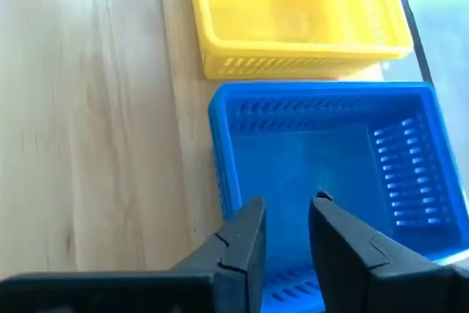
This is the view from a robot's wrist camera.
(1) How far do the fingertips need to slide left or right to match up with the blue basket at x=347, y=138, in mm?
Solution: Right: 76 millimeters.
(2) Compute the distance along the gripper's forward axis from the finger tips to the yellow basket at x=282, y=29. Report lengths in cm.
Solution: 23.7 centimeters.
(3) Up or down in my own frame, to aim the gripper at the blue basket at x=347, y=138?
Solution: Down.
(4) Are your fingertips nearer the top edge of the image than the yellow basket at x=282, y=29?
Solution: No.
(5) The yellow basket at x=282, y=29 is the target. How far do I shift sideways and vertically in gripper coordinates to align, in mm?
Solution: Right: 12 millimeters and up: 64 millimeters.
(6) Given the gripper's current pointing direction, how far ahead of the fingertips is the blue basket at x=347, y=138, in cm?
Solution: 19.8 centimeters.
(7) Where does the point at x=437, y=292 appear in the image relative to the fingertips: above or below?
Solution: Below.
